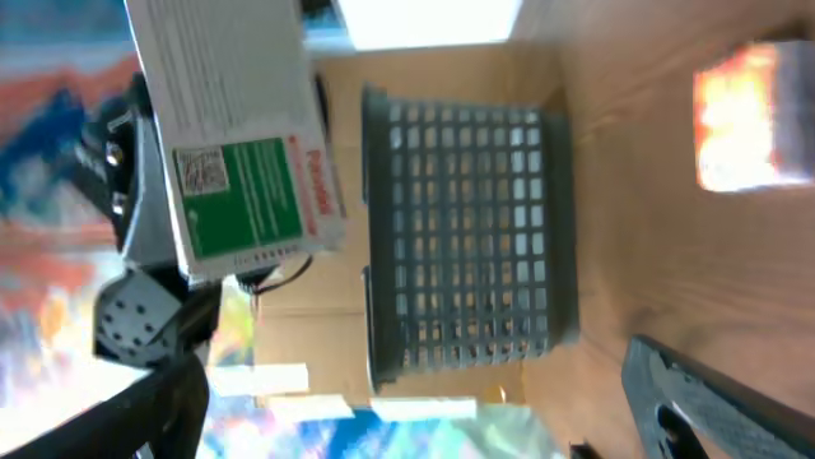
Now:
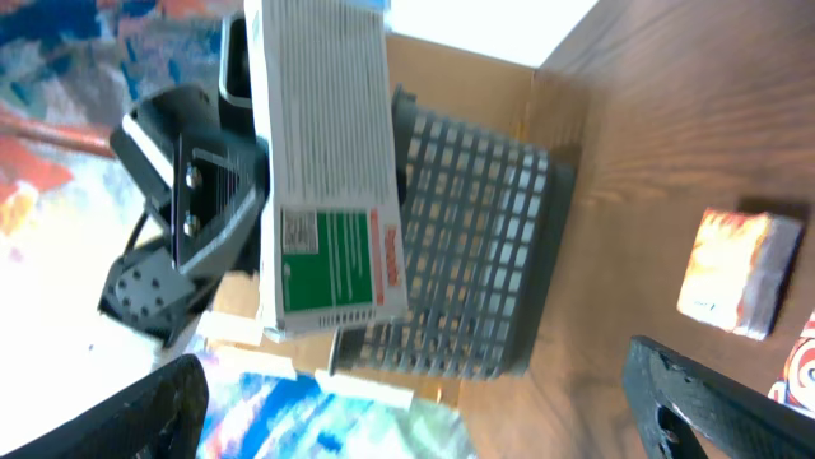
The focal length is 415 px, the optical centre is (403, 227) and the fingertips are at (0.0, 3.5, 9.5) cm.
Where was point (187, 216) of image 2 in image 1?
[115, 196]
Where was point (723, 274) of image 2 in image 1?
[742, 127]
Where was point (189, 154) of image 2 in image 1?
[106, 133]
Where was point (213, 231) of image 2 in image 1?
[133, 197]
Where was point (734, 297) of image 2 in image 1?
[763, 149]
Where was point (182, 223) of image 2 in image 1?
[112, 205]
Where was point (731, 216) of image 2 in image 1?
[726, 62]
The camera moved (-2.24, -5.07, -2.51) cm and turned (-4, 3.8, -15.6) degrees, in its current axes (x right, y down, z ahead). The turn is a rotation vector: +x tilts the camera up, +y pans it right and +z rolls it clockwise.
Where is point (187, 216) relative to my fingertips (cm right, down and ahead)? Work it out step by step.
Same point in image 1: (115, 196)
Lens distortion: small
With the camera's turn undone = (115, 196) rotated by (4, -3.8, 15.6) degrees = (92, 79)
Parallax in y = 79 - 216 = -137 px
Pixels from centre = 79 - 227 = -148 px
Depth = (focal length * move down - pixels from centre * move ahead) / parallax = (415 * (-5.07) - (-148) * (-2.51)) / (-137) = (-2104.05 - 371.48) / (-137) = -2475.53 / (-137) = 18.1 cm
Right of the camera = (x - centre x) * depth / focal length = (187 - 403) * 18.1 / 415 = -9.4 cm
Down from the camera = (y - centre y) * depth / focal length = (216 - 227) * 18.1 / 415 = -0.5 cm
Offset = (right, down, depth) - fingertips = (-9.4, -0.5, 18.1) - (0.0, 3.5, 9.5) = (-9.4, -4.0, 8.6) cm
Would the fingertips close on that exact spot? no
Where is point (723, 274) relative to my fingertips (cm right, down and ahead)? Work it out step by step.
Same point in image 1: (742, 127)
Lens distortion: small
With the camera's turn undone = (742, 127) rotated by (4, -3.8, 15.6) degrees = (719, 190)
Parallax in y = 190 - 274 = -84 px
Pixels from centre = 190 - 227 = -37 px
Depth = (focal length * move down - pixels from centre * move ahead) / parallax = (415 * (-5.07) - (-37) * (-2.51)) / (-84) = (-2104.05 - 92.87) / (-84) = -2196.92 / (-84) = 26.2 cm
Right of the camera ~ 20.5 cm
Down from the camera ~ 3.0 cm
Offset = (right, down, depth) - fingertips = (20.5, 3.0, 26.2) - (0.0, 3.5, 9.5) = (20.5, -0.5, 16.7) cm
Would the fingertips close on that exact spot? no
